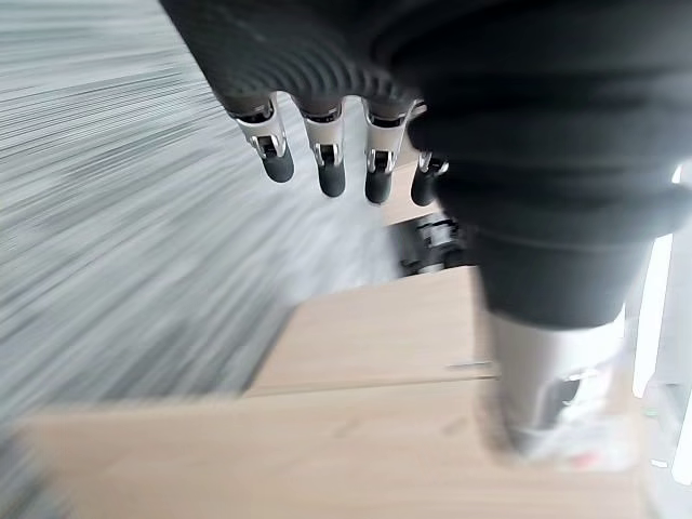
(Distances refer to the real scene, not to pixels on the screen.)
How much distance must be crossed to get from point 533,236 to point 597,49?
2.6 centimetres

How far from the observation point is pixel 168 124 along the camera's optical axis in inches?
36.70

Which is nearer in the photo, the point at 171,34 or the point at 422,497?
the point at 422,497

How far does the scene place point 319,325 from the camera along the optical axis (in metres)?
1.039

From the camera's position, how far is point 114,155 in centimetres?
77.9

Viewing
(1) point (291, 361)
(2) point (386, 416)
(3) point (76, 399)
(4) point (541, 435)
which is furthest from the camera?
(1) point (291, 361)

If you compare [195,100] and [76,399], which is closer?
[76,399]

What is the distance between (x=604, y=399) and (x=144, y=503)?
1.726 ft

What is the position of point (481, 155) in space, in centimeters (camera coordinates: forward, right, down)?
(5.6, 2.1, -2.0)

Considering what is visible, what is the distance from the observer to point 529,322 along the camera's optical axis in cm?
6.7

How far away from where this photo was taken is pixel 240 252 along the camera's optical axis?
3.577 feet

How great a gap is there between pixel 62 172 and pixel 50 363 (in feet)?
1.225

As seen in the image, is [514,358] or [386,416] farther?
[386,416]

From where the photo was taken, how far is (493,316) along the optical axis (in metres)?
0.074

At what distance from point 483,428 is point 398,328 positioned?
0.653 meters

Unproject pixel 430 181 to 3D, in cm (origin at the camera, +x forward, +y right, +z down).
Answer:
(14.7, 3.4, -4.2)

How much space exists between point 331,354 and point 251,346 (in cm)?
29.4

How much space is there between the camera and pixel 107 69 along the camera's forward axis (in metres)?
0.805

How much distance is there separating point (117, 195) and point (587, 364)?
3.053 ft

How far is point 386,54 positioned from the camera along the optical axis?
60mm

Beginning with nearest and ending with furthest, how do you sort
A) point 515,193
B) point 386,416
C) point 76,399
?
1. point 515,193
2. point 386,416
3. point 76,399

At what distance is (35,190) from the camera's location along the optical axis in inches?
24.69

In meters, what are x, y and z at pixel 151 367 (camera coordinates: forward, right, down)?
(0.759, -0.449, 0.199)
